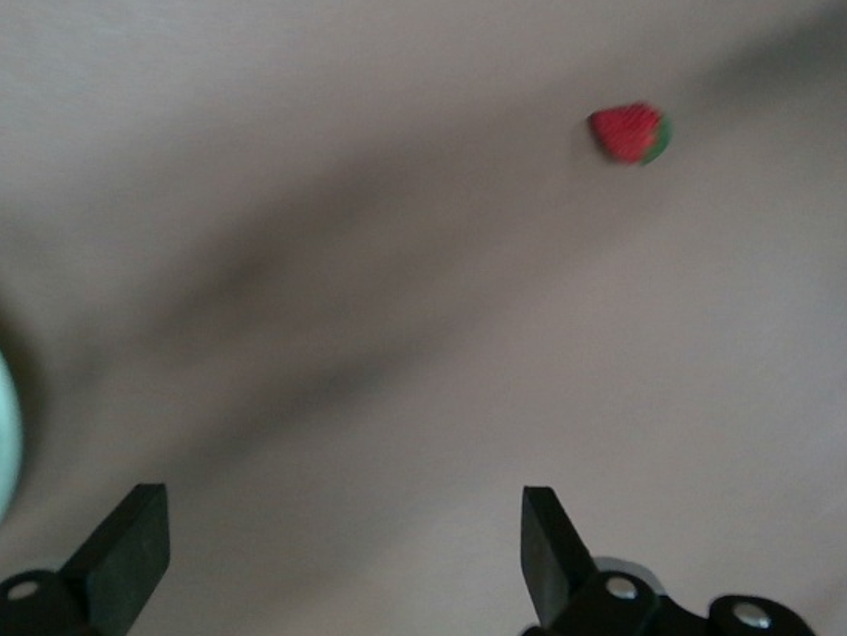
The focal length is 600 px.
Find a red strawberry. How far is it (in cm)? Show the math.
Position in the image: (632, 133)
Edges: (626, 106), (636, 162)
Apparent size = √((636 − 626)² + (162 − 106)²) = 57 px
Physical size ≈ 2.9 cm
Distance = focal length × physical size / apparent size = 600 × 2.9 / 57 = 30.5 cm
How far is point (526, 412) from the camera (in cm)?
36.0
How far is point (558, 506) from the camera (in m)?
0.137
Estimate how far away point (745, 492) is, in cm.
44.9
